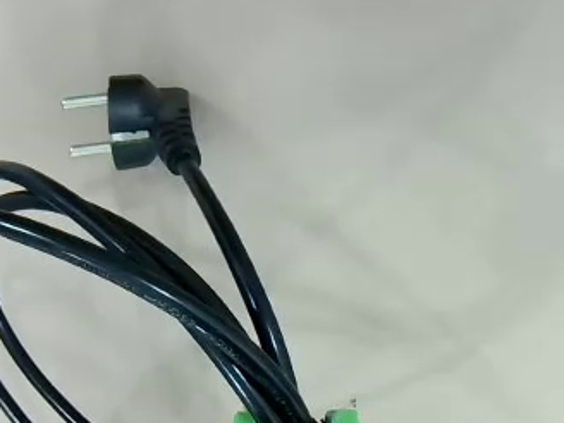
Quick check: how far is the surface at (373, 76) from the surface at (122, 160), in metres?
0.101m
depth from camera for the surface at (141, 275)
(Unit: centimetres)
13.8cm
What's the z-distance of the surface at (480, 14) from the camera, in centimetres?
22.9cm
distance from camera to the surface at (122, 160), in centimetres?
23.1cm
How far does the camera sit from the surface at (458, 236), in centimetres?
24.7cm
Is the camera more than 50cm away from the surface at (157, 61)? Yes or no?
no
